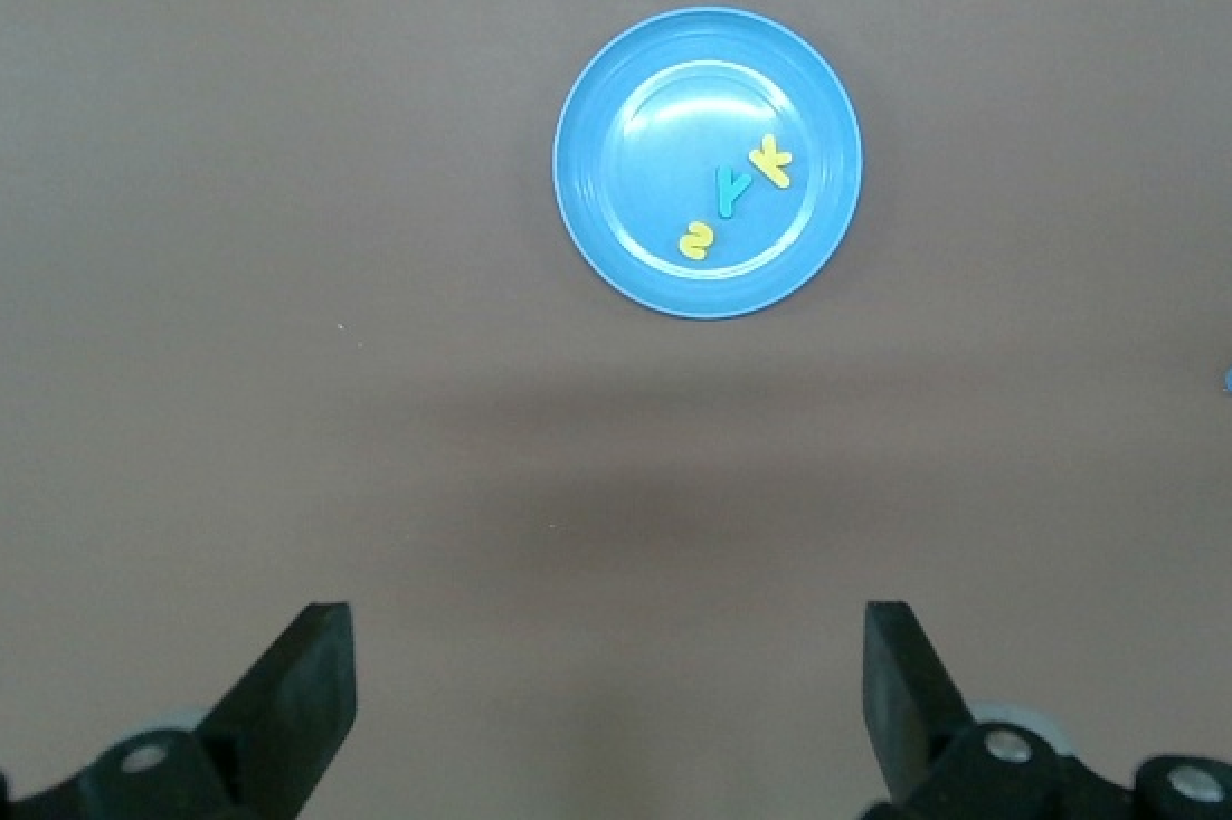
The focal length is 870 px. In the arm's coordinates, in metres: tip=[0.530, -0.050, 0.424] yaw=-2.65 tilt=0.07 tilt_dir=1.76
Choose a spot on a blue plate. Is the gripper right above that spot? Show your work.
Blue plate: at (707, 137)
Spot straight below the gripper: (664, 289)
Offset right in the image: about 0.030 m
Offset up in the image: about 0.098 m
Image right, in the arm's axes = (cos(yaw), sin(yaw)) = (cos(-2.65), sin(-2.65)) = (-0.882, -0.472)
Image up, in the arm's axes = (-sin(yaw), cos(yaw)) = (0.472, -0.882)
Move = offset right * image right + offset up * image up = 0.030 * (-0.882, -0.472) + 0.098 * (0.472, -0.882) = (0.020, -0.101) m
Goal = tip + move = (0.530, -0.050) + (0.020, -0.101) = (0.550, -0.151) m
Distance to move = sqrt(0.020^2 + (-0.101)^2) = 0.103 m
Lined up (within 0.02 m)? 0.103 >= 0.02, so no
